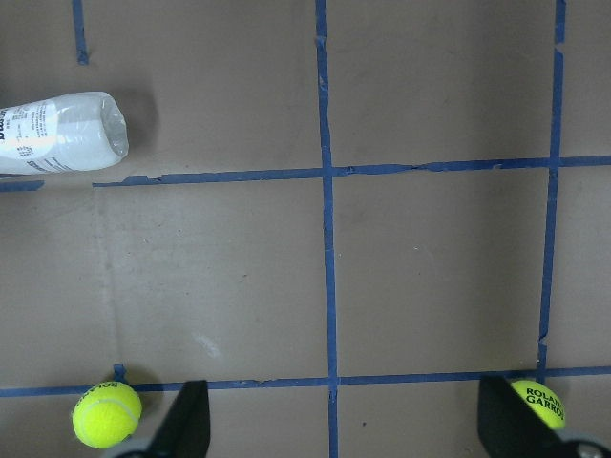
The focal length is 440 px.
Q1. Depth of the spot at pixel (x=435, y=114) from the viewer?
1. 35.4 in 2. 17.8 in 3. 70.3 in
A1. 2. 17.8 in

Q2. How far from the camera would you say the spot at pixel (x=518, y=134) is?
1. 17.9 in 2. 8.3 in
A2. 1. 17.9 in

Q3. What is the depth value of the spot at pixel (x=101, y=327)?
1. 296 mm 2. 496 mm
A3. 2. 496 mm

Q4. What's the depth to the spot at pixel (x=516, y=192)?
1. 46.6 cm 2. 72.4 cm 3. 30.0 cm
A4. 1. 46.6 cm

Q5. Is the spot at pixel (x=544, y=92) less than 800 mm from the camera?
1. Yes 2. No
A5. 1. Yes

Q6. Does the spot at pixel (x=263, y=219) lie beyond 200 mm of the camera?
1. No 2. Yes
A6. 2. Yes

